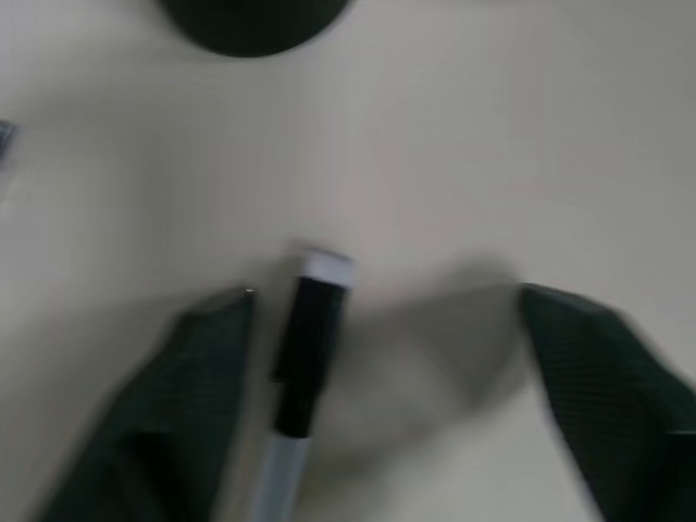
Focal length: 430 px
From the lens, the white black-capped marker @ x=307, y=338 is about 9.8 centimetres away.
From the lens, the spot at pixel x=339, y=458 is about 10.2 centimetres away.
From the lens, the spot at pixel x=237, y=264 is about 10.7 centimetres away.
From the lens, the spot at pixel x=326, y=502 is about 10.0 centimetres away.
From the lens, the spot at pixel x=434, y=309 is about 10.6 centimetres away.
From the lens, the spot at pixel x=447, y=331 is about 10.5 centimetres away.
